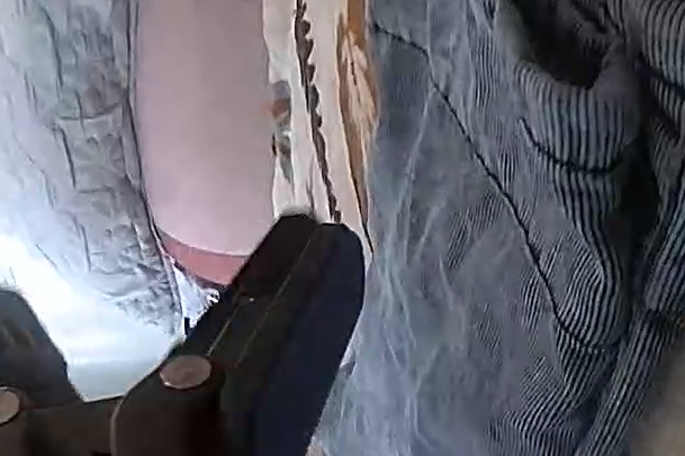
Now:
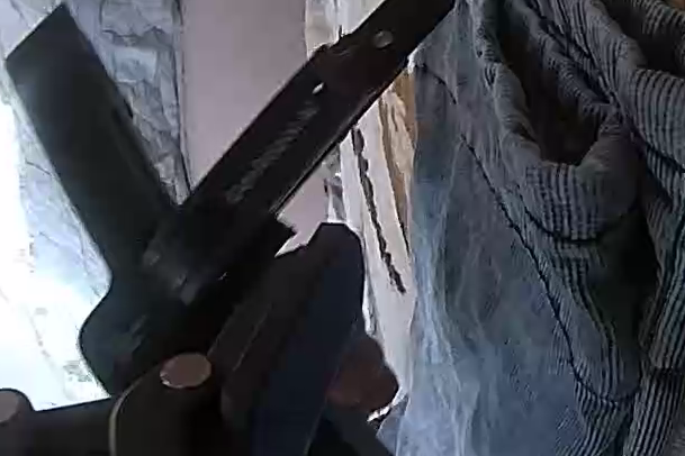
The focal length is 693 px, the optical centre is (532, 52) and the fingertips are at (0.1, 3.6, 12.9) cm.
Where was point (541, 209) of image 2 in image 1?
[555, 137]
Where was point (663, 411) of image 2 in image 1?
[650, 359]
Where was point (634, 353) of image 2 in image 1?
[628, 294]
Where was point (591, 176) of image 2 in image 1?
[612, 98]
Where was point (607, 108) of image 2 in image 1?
[610, 39]
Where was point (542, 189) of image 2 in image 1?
[561, 113]
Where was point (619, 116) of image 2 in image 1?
[623, 46]
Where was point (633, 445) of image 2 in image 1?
[614, 396]
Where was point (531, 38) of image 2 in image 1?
out of view
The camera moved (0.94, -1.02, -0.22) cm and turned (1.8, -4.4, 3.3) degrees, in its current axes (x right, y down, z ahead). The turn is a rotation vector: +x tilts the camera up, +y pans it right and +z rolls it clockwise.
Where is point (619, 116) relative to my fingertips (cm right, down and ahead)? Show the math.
Match in image 1: (623, 46)
Lens distortion: small
Without the rotation = (623, 46) rotated by (-1.8, 4.4, -3.3) degrees = (678, 61)
Parallax in x = 678 − 619 = 59 px
Pixels from centre = 678 − 532 = 146 px
Depth = (focal length × move right − pixels from centre × move ahead) ÷ parallax = (693 × 0.94 − 146 × (-0.22)) ÷ 59 = (651.42 − (-32.12)) ÷ 59 = 683.54 ÷ 59 = 11.6 cm
Right of the camera = (x − centre x) × depth ÷ focal length = (619 − 532) × 11.6 ÷ 693 = 1.5 cm
Down from the camera = (y − centre y) × depth ÷ focal length = (116 − 52) × 11.6 ÷ 693 = 1.1 cm
Offset = (right, down, depth) − fingertips = (1.5, 1.1, 11.6) − (0.1, 3.6, 12.9) = (1.4, -2.5, -1.3) cm
Would closing now pinch that exact spot? no
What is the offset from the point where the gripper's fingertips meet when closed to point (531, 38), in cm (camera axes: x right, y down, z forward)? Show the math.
Match in image 1: out of view, so can't triangulate
Estimated depth ≈ 15.9 cm
Right of the camera = (x − centre x) × depth ÷ focal length = (531 − 532) × 15.9 ÷ 693 = 0.0 cm
Down from the camera = (y − centre y) × depth ÷ focal length = (38 − 52) × 15.9 ÷ 693 = -0.3 cm
Offset = (right, down, depth) − fingertips = (0.0, -0.3, 15.9) − (0.1, 3.6, 12.9) = (-0.1, -3.9, 3.0) cm
Would closing now pinch that exact spot? no
